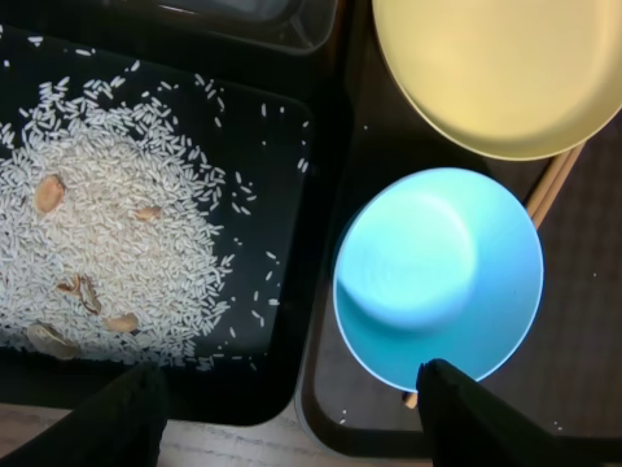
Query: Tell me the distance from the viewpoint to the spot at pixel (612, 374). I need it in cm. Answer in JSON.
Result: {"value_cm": 31.8}
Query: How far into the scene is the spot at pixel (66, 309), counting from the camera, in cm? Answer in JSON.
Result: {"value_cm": 22.6}
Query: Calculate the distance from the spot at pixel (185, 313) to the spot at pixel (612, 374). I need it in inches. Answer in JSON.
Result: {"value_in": 12.2}
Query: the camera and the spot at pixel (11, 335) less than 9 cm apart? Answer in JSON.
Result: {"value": false}
